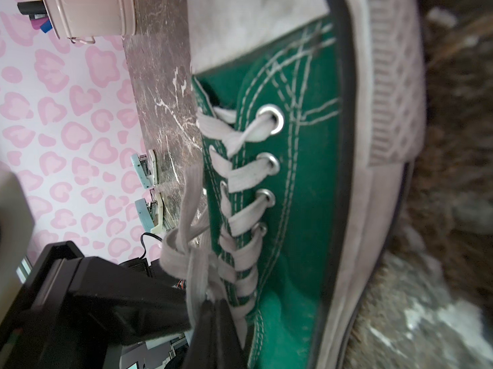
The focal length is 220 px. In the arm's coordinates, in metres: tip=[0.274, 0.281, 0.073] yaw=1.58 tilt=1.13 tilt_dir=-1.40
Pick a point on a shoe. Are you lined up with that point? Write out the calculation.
Shoe: pixel (307, 68)
Spot straight below the gripper: (276, 279)
Gap right in the picture ≈ -0.005 m, ignoring height (the point only appears right of the landing spot because of the viewpoint)
Gap up in the picture ≈ 0.085 m
Picture right, in the arm's axes = (cos(yaw), sin(yaw)) = (cos(1.58), sin(1.58)) = (-0.009, 1.000)
Picture up, in the arm's axes = (-sin(yaw), cos(yaw)) = (-1.000, -0.009)
Move = gap right * picture right + gap up * picture up = -0.005 * (-0.009, 1.000) + 0.085 * (-1.000, -0.009) = (-0.085, -0.006) m
Target = tip + move = (0.274, 0.281) + (-0.085, -0.006) = (0.189, 0.275) m
Distance to move = sqrt((-0.085)^2 + (-0.006)^2) = 0.085 m
Lined up (within 0.02 m)? 0.085 >= 0.02, so no
